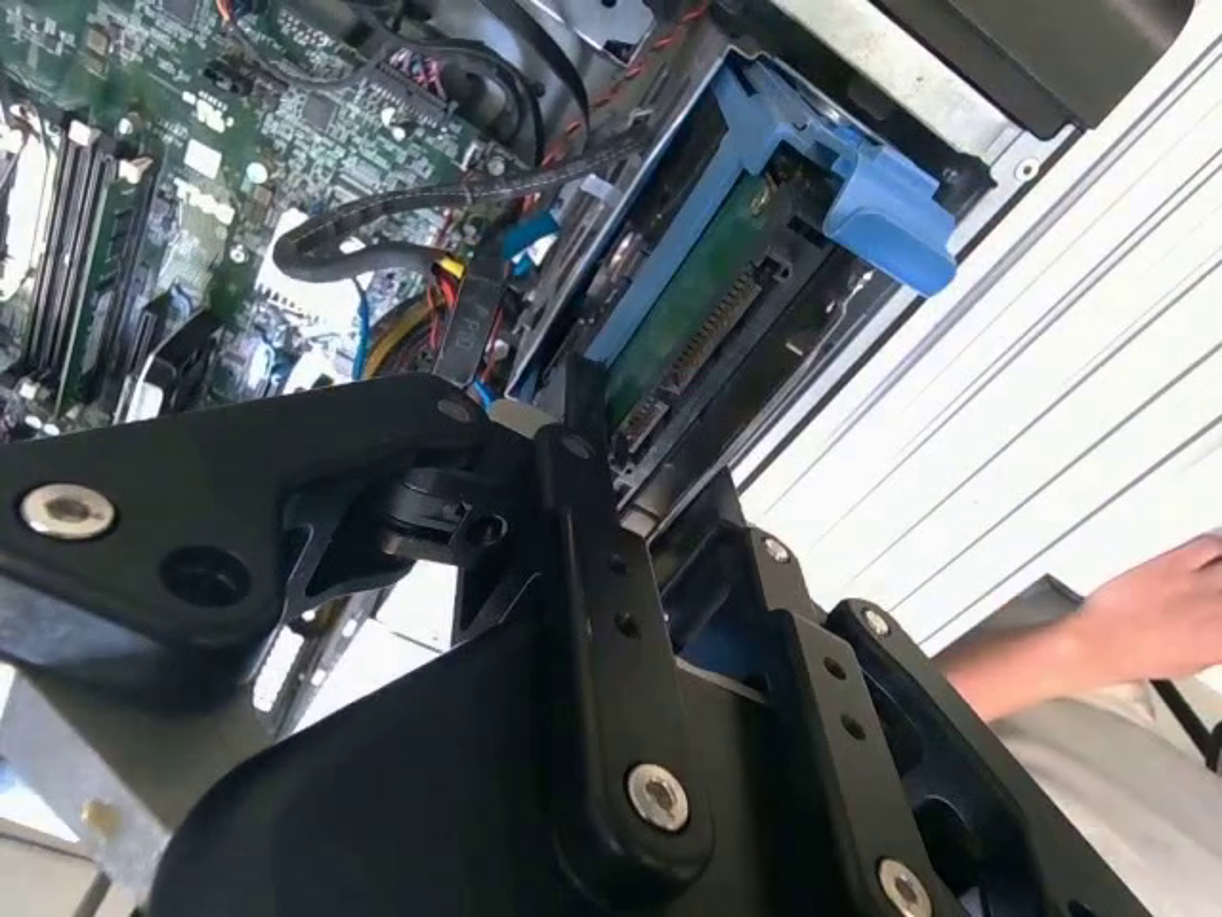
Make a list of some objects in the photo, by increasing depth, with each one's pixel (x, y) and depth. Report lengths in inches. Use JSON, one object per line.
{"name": "black cable", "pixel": [310, 253], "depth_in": 7.1}
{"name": "black cable", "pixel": [476, 58], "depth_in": 11.4}
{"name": "black cable", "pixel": [300, 81], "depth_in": 11.8}
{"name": "green circuit board", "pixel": [230, 151], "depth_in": 12.6}

